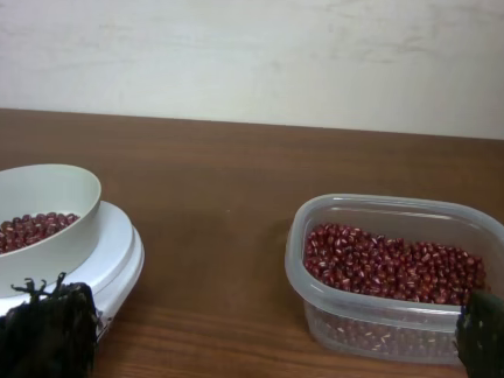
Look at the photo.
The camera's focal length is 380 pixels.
| approach-axis distance from the gripper tips to the bowl located at column 19, row 208 | 20.7 cm |
| the bowl located at column 19, row 208 lateral displacement relative to the gripper | 22.9 cm left |
